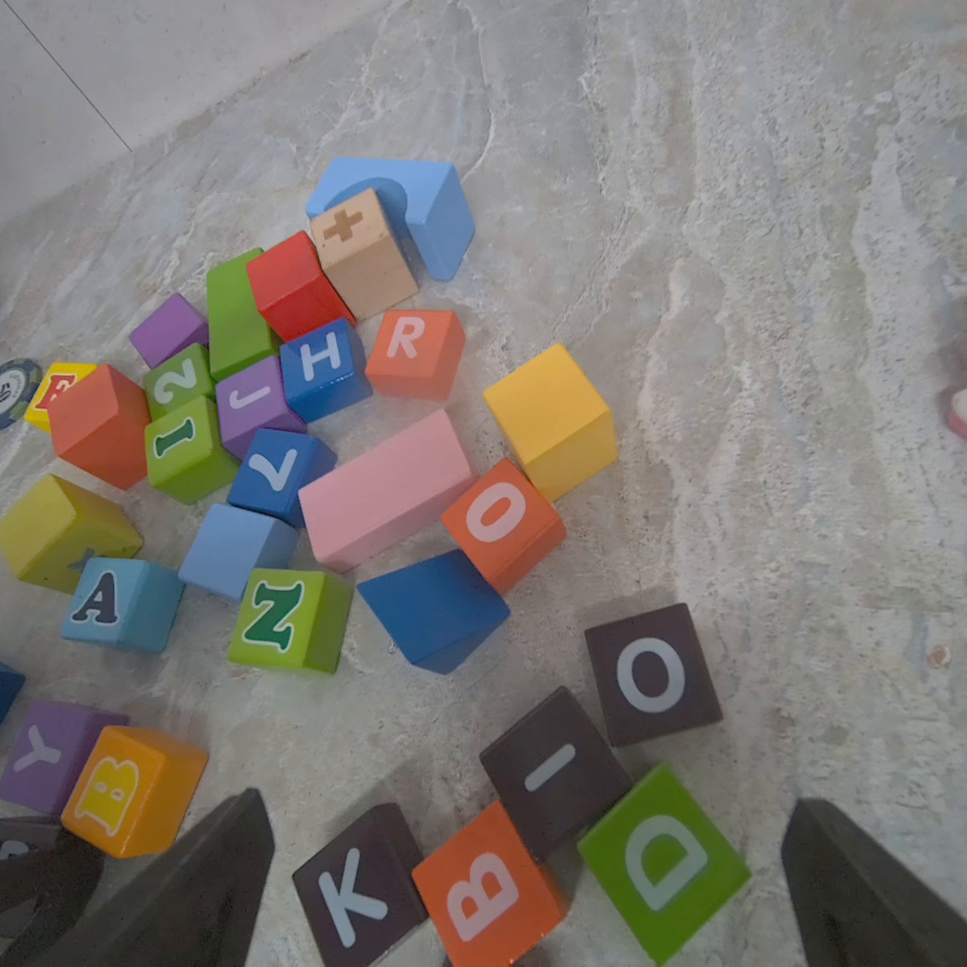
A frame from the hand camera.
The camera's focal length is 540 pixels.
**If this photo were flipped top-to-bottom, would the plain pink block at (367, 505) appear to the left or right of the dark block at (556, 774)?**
left

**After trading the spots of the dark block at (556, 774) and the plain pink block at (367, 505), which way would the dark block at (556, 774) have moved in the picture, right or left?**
left

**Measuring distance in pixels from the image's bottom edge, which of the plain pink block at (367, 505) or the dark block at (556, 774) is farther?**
the plain pink block

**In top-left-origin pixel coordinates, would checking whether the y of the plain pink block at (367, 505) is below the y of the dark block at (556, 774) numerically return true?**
yes

